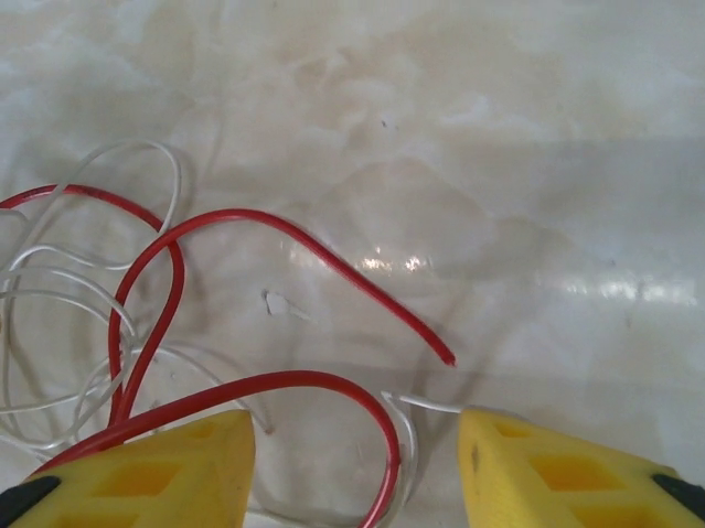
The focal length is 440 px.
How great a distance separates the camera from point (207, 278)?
134 millimetres

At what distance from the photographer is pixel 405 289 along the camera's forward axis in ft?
0.388

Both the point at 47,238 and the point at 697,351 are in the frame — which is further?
the point at 47,238

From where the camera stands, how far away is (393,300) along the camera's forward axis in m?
0.119

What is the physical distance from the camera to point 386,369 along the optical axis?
0.120m

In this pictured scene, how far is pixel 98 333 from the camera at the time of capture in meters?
0.145

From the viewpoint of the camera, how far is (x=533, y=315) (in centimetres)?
11.0

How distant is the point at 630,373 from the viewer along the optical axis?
0.105 metres

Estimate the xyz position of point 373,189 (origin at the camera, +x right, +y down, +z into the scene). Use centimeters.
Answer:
(0.6, -2.1, 12.0)

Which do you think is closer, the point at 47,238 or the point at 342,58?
the point at 342,58

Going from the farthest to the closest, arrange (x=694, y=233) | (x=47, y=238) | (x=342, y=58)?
1. (x=47, y=238)
2. (x=342, y=58)
3. (x=694, y=233)

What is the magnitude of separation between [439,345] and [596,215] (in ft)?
0.167

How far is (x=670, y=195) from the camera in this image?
102 mm

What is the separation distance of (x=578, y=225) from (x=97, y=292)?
0.147 m

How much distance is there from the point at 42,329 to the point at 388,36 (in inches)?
5.88

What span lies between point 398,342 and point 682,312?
0.069 m

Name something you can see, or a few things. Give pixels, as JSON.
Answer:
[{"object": "red cable", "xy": [332, 385]}]

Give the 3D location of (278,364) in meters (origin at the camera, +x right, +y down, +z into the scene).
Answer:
(-0.022, 0.030, 0.128)
